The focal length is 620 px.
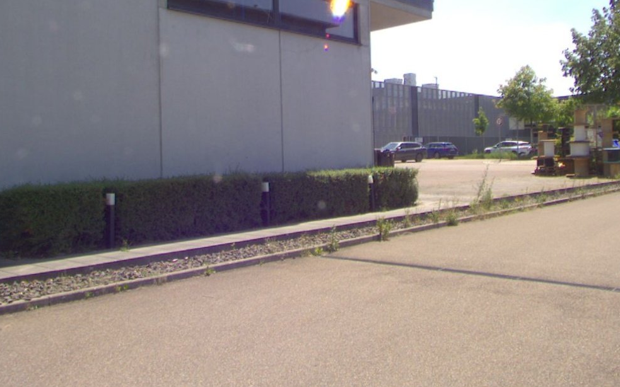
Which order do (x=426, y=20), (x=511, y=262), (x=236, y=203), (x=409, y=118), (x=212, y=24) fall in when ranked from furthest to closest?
(x=409, y=118)
(x=426, y=20)
(x=212, y=24)
(x=236, y=203)
(x=511, y=262)

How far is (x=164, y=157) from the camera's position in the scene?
10.5 meters

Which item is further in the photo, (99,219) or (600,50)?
(600,50)

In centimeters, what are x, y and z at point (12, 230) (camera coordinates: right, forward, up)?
(-387, 806, -45)

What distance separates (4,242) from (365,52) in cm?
901

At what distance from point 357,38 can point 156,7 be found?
219 inches

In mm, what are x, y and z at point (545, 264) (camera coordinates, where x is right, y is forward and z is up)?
(2914, 7771, -836)

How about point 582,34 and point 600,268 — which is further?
point 582,34

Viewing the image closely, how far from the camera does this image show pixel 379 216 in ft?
34.9

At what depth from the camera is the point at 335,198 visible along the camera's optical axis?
1191cm

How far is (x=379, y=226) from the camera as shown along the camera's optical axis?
10834mm

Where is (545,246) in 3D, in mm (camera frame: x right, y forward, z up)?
(3448, 9192, -738)

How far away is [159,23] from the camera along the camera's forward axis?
10.3m

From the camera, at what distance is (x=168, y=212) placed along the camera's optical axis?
30.1 ft

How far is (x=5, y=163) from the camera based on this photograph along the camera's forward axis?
8.61m

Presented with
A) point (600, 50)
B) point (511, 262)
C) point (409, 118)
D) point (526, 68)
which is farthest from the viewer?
point (409, 118)

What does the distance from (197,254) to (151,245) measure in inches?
31.4

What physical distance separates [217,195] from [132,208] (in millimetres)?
1516

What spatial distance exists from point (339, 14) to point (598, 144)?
15559 millimetres

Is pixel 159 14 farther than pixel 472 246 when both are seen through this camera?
Yes

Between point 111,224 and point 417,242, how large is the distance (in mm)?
4672

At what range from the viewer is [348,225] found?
10.6 metres

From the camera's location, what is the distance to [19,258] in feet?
25.1
